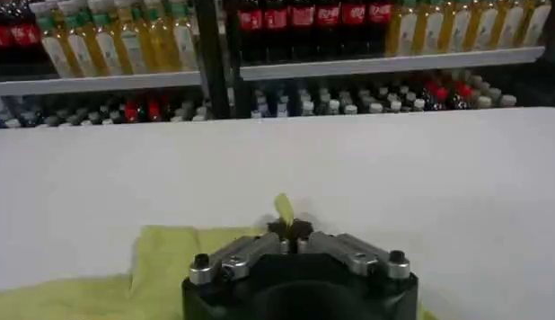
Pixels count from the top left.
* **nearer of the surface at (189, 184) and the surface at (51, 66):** The surface at (189, 184)
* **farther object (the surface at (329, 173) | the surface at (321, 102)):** The surface at (321, 102)
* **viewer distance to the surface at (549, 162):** 28.0 cm
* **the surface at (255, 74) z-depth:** 84.9 cm
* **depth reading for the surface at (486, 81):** 105.0 cm
